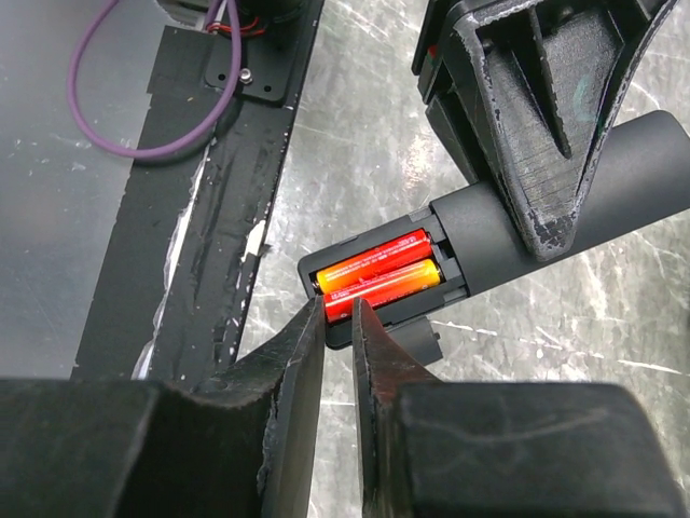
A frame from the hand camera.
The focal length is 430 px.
[INFO] farther item, the surface at (497, 413) vs the surface at (553, 126): The surface at (553, 126).
[INFO] depth reading for the surface at (450, 288): 15.2 cm.
[INFO] the surface at (523, 357) camera range: 37.0 cm.
[INFO] distance from camera to the surface at (224, 323): 34.4 cm.
[INFO] 3D dist the surface at (450, 288) to the surface at (523, 357): 25.8 cm.
[INFO] camera-to-surface at (636, 141) distance: 15.0 cm.
